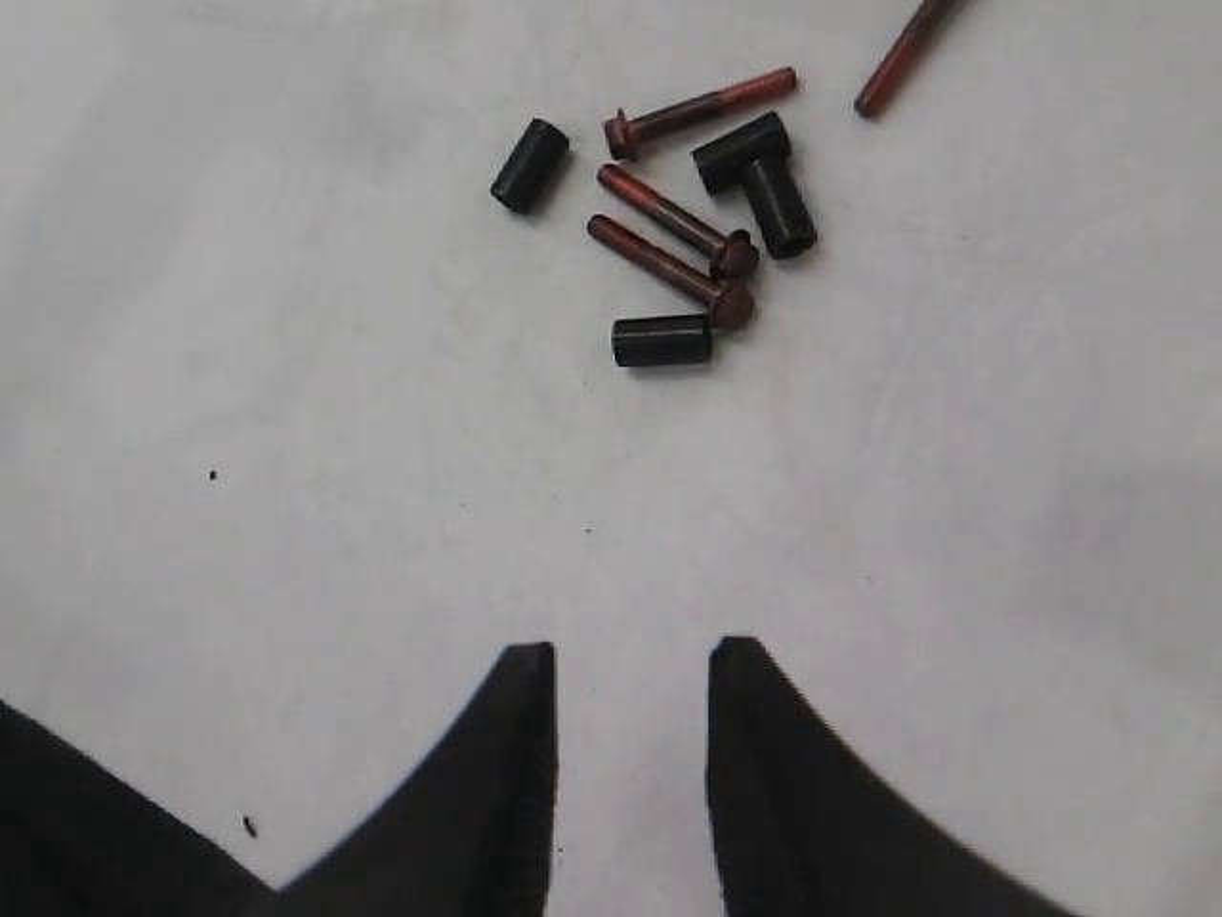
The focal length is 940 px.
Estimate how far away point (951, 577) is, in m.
0.304
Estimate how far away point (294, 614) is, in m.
0.361
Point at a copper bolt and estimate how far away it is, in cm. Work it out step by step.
Position in the image: (625, 134)
Endpoints: (608, 139), (792, 92)
Span in the image = sqrt((792 - 608)^2 + (139 - 92)^2) = 190 px
Physical span: about 7.1 cm
Distance = focal length * physical span / span in the image = 940 * 7.1 / 190 = 35.1 cm
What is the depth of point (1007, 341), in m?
0.316
